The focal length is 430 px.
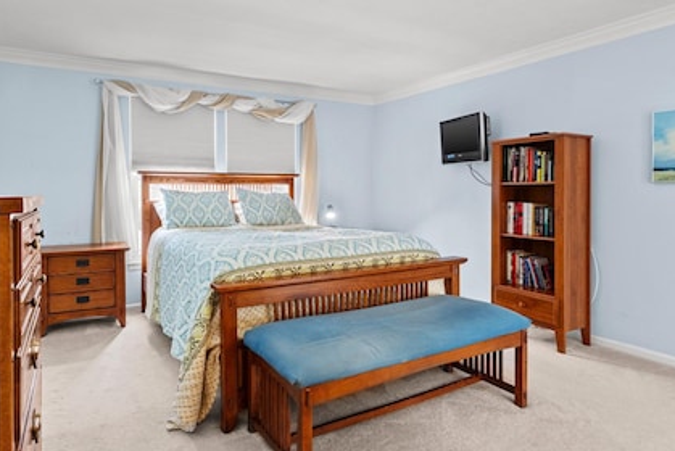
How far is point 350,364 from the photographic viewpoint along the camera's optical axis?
1815 mm

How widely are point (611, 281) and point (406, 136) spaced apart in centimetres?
248

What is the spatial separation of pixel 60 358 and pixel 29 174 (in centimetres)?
174

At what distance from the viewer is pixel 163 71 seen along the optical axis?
395 cm

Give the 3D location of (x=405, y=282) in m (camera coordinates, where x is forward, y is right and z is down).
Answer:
(2.74, 0.39, 0.34)

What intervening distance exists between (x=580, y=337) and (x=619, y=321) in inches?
12.1

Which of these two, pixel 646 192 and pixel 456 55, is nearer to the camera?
pixel 646 192

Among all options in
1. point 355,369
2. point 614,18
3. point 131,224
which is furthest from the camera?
point 131,224

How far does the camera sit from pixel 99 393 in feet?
7.74

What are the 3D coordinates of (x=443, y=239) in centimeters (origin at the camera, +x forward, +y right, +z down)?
(476, 109, 12)

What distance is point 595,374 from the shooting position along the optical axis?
9.95ft

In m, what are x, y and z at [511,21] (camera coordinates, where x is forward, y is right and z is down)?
(3.17, 1.24, -1.49)

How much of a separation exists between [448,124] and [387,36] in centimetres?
137

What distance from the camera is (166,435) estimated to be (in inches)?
80.0

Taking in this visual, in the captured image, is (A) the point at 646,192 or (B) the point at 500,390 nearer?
(B) the point at 500,390

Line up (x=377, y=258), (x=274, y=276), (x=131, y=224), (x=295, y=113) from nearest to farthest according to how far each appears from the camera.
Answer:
(x=274, y=276) < (x=377, y=258) < (x=131, y=224) < (x=295, y=113)

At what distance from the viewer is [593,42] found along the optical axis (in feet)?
11.4

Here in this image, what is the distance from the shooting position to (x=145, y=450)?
192 centimetres

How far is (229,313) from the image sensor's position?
6.80 ft

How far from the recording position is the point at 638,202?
3.35 m

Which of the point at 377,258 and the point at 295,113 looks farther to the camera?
the point at 295,113

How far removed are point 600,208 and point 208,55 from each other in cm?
341

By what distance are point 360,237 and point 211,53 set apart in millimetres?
2134
